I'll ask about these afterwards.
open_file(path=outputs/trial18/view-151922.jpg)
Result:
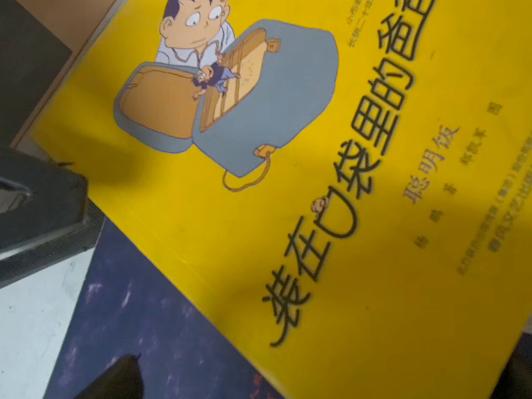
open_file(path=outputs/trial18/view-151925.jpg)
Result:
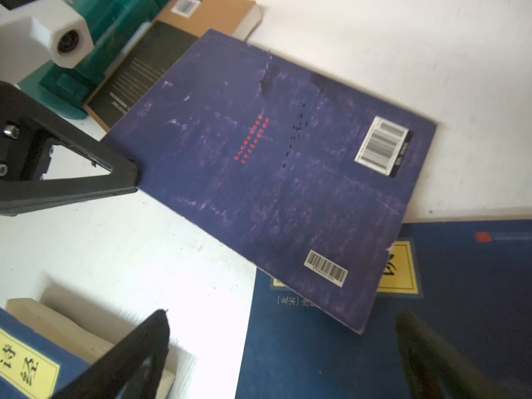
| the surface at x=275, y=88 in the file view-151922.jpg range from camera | 13.4 centimetres |
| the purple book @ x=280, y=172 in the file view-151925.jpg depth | 16.0 centimetres |
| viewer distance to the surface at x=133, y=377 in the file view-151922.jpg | 10.0 centimetres |
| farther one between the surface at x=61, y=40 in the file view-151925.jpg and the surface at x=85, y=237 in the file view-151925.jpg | The surface at x=85, y=237 in the file view-151925.jpg |
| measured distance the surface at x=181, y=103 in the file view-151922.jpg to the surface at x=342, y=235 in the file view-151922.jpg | 8.8 centimetres |
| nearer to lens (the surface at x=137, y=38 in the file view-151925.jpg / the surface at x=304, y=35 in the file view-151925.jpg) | The surface at x=304, y=35 in the file view-151925.jpg |
